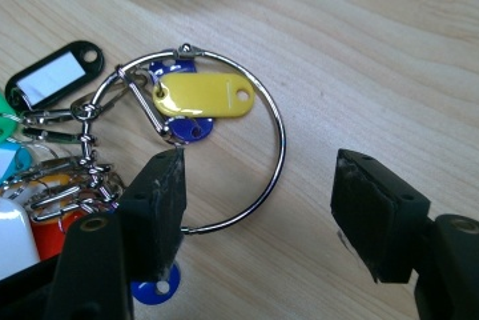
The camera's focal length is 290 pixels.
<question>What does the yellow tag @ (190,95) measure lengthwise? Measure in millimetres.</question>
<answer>48mm</answer>
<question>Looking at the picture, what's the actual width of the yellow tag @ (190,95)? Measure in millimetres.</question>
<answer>20mm</answer>
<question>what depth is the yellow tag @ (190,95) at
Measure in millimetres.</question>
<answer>134mm</answer>
